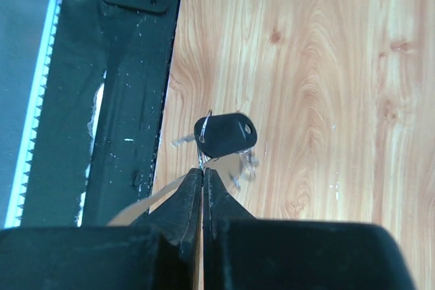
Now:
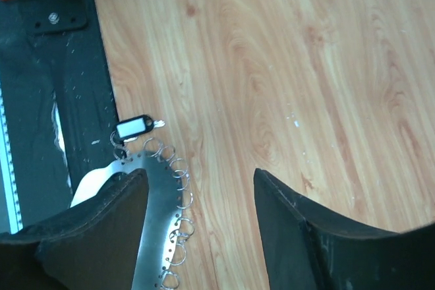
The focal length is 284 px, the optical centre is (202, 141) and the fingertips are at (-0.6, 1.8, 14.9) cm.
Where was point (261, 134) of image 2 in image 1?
[298, 194]
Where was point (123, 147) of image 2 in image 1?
[155, 156]
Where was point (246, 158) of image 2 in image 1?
[274, 213]
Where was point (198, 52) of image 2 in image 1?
[266, 84]
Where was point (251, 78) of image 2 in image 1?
[310, 131]
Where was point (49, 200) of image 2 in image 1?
[60, 185]
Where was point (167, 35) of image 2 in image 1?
[242, 54]
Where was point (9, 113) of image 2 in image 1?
[52, 76]
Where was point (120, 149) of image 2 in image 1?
[152, 157]
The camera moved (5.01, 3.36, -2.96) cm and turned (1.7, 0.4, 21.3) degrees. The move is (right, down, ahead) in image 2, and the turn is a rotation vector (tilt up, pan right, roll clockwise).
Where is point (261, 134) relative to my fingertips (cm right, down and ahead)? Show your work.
Same point in image 1: (298, 194)
Lens distortion: small
Without the rotation = (298, 194) rotated by (-1.7, -0.4, -21.3) degrees = (310, 164)
Disparity in x = 310 - 261 = 49 px
Pixels from centre = 310 - 202 = 108 px
Depth = (focal length * move right - pixels from centre * move ahead) / disparity = (284 * 5.01 - 108 * (-2.96)) / 49 = (1422.84 - (-319.68)) / 49 = 1742.52 / 49 = 35.6 cm
Right of the camera = (x - centre x) * depth / focal length = (261 - 202) * 35.6 / 284 = 7.4 cm
Down from the camera = (y - centre y) * depth / focal length = (134 - 141) * 35.6 / 284 = -0.9 cm
From the fingertips = (right, down, depth) - fingertips = (7.4, -0.9, 35.6) - (-0.6, 1.8, 14.9) = (8.0, -2.7, 20.7) cm
Would closing now pinch that exact spot? no
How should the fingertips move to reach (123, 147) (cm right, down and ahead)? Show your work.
Same point in image 1: (155, 156)
Lens distortion: small
Without the rotation = (155, 156) rotated by (-1.7, -0.4, -21.3) degrees = (163, 181)
Disparity in x = 163 - 123 = 40 px
Pixels from centre = 163 - 202 = -39 px
Depth = (focal length * move right - pixels from centre * move ahead) / disparity = (284 * 5.01 - (-39) * (-2.96)) / 40 = (1422.84 - 115.44) / 40 = 1307.4 / 40 = 32.7 cm
Right of the camera = (x - centre x) * depth / focal length = (123 - 202) * 32.7 / 284 = -9.1 cm
Down from the camera = (y - centre y) * depth / focal length = (147 - 141) * 32.7 / 284 = 0.7 cm
From the fingertips = (right, down, depth) - fingertips = (-9.1, 0.7, 32.7) - (-0.6, 1.8, 14.9) = (-8.5, -1.1, 17.8) cm
Would closing now pinch that exact spot? no
